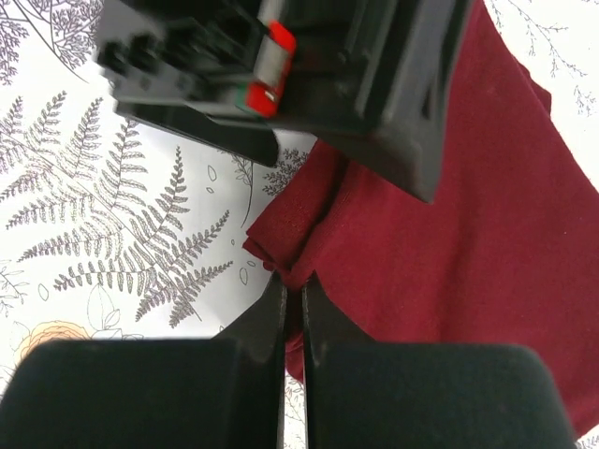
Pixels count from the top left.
The distance from the surface at (242,166) to the surface at (130,199) is 2.5 inches.
A straight line from the surface at (538,137) to the surface at (12,183) would be 11.0 inches long.
From the lens, the surface at (462,258) is about 7.8 inches away.
The surface at (242,166) lies at roughly 8.0 inches from the camera.
The estimated distance from the surface at (462,258) to the surface at (77,157) is 8.3 inches.
